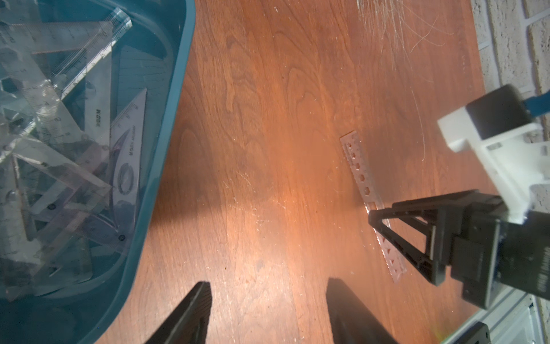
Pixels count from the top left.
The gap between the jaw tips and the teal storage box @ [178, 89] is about 11.9 centimeters.
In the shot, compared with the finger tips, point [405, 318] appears lower.
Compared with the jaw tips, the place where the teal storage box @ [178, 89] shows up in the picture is higher.
